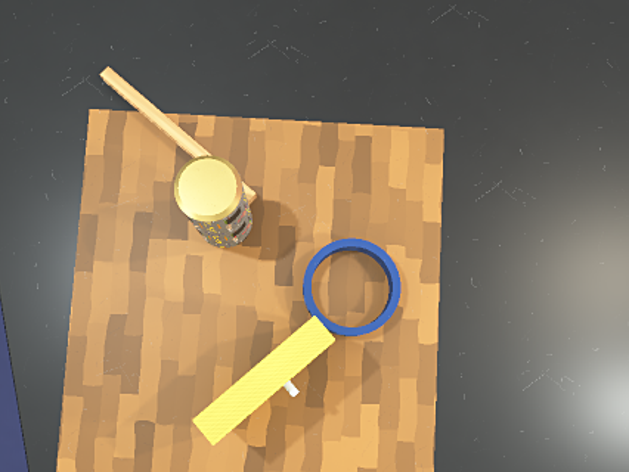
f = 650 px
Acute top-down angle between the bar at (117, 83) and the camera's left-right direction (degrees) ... 41
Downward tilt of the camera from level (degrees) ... 79
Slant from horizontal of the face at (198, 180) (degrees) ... 0
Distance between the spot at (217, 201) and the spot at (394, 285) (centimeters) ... 19.6
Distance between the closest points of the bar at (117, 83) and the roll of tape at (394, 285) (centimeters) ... 8.2
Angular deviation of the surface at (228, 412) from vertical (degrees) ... 90
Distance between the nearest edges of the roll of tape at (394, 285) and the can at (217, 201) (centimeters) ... 6.5
